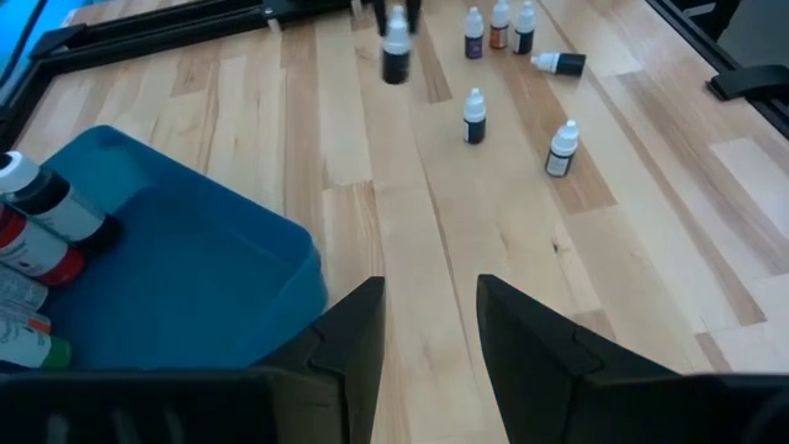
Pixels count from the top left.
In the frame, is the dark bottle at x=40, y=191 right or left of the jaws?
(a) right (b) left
b
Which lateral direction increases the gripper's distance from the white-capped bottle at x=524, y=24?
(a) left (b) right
a
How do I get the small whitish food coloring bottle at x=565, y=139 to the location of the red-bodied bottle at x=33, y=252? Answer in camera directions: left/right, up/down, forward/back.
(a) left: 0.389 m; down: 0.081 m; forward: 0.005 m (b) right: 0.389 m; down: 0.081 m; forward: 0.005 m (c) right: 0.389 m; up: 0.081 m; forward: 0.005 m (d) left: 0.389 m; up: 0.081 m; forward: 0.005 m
a
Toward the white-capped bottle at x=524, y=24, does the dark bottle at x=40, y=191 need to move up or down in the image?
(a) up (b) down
a
